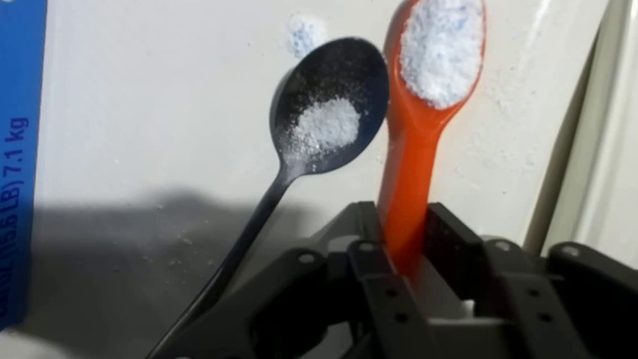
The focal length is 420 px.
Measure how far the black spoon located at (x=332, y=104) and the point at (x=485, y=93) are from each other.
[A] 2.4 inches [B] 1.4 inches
[A] 2.4 inches
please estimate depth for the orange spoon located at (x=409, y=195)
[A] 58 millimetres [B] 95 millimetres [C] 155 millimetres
[C] 155 millimetres
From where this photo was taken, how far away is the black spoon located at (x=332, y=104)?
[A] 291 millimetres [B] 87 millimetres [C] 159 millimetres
[C] 159 millimetres
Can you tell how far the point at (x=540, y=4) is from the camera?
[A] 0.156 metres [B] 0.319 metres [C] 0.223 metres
[A] 0.156 metres
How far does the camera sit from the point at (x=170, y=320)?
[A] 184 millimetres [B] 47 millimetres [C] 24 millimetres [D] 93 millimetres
[A] 184 millimetres
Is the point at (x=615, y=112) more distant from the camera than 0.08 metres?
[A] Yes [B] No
[A] Yes
